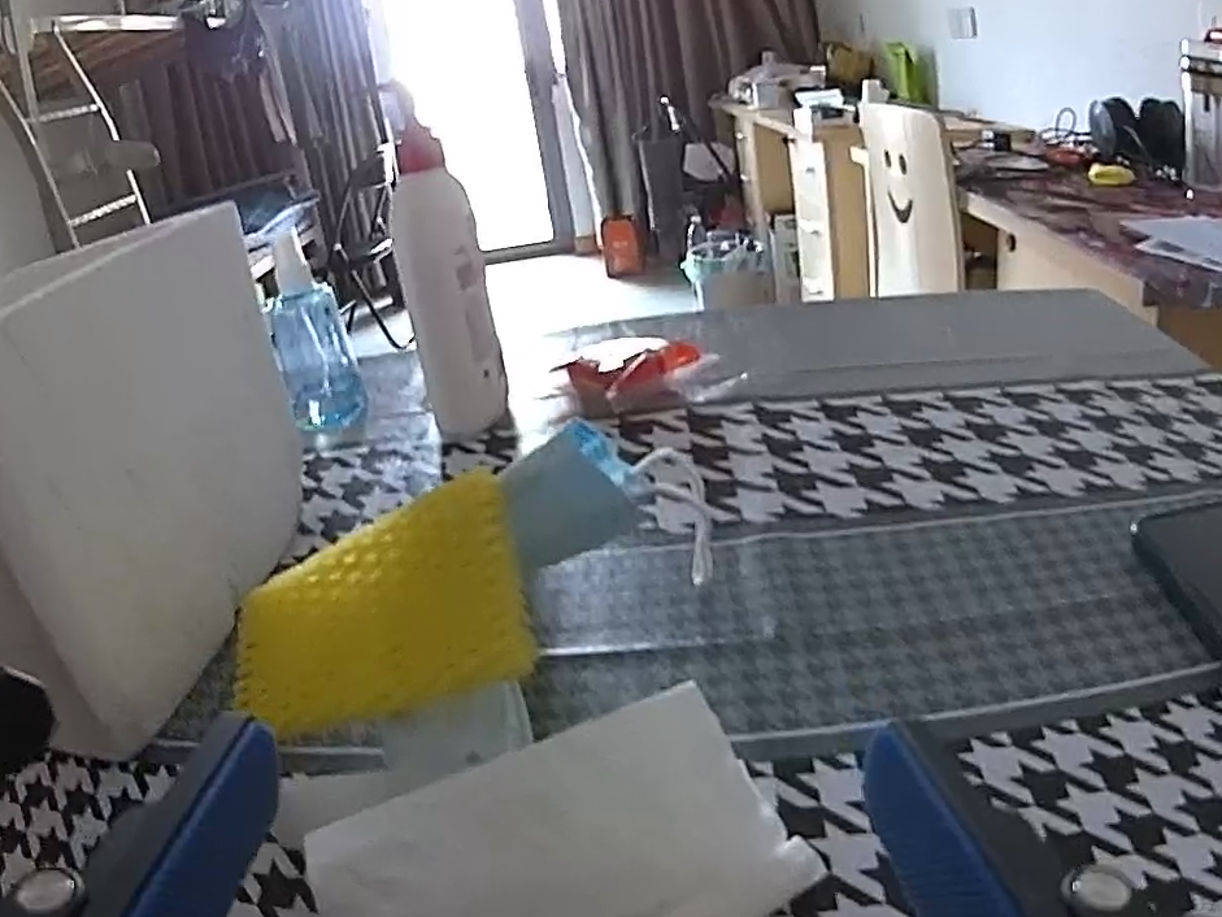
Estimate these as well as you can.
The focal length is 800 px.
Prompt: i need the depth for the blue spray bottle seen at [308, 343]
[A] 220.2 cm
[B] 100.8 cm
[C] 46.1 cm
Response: C

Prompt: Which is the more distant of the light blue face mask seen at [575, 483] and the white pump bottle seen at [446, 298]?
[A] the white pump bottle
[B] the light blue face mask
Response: A

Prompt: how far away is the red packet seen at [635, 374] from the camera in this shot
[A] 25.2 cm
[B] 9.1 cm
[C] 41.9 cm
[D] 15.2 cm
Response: C

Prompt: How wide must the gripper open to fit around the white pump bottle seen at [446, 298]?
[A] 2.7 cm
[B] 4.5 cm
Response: B

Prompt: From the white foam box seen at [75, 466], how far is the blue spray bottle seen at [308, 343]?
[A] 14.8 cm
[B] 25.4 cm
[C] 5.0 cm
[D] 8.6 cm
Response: B

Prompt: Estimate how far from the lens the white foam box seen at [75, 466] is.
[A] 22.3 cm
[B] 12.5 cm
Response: A

